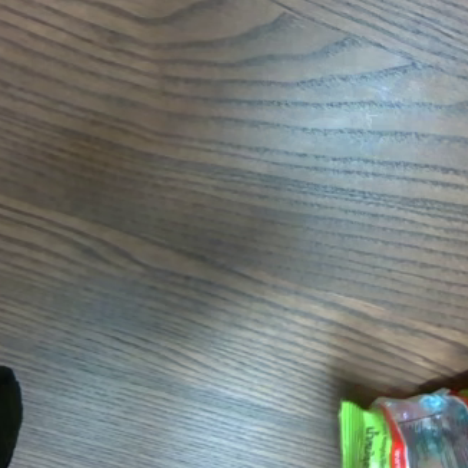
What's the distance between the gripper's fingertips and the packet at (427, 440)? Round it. 18 centimeters
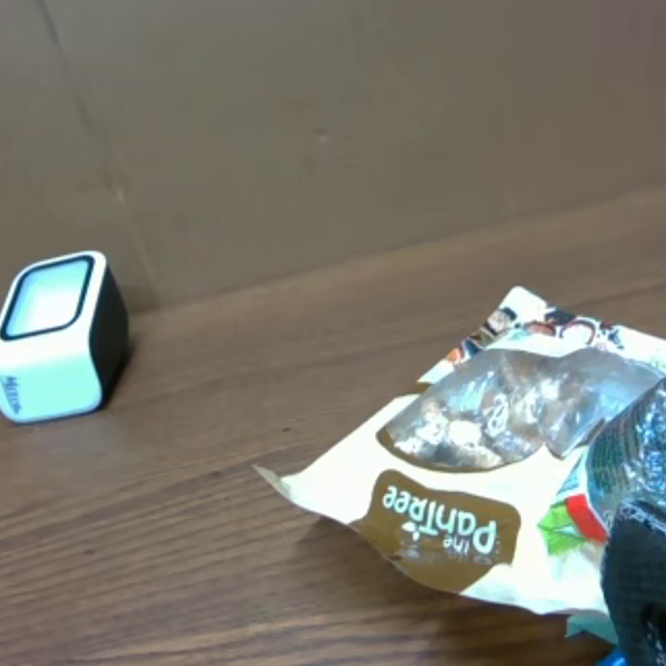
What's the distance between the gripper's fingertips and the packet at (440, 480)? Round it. 23 centimeters
